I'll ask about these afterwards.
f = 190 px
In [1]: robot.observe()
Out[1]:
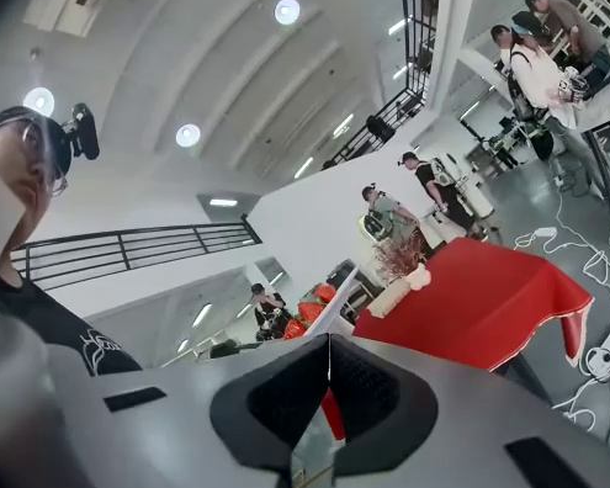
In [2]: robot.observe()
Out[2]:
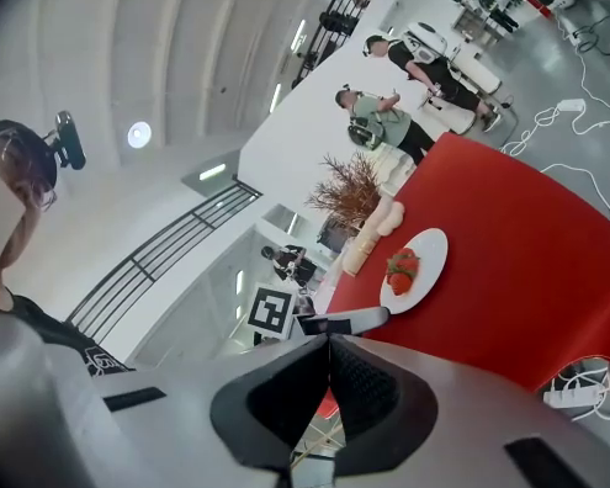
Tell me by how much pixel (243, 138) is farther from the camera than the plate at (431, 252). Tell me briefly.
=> by 17.6 ft
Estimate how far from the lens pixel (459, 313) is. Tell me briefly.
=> 0.4 ft or so.
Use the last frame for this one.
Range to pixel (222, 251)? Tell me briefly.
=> 11.0 ft, roughly.
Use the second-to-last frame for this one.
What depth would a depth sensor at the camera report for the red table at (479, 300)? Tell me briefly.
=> Approximately 1.0 ft.
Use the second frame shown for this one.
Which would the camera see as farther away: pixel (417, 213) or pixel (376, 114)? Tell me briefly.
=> Probably pixel (376, 114).
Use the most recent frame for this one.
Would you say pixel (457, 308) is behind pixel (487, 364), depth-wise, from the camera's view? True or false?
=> true
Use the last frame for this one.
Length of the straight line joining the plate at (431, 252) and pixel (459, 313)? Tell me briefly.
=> Roughly 0.4 ft.
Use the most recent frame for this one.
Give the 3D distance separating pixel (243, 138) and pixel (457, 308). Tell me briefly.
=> Estimated: 22.4 ft.
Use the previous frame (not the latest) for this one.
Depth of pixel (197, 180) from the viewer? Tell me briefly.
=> About 15.3 ft from the camera.
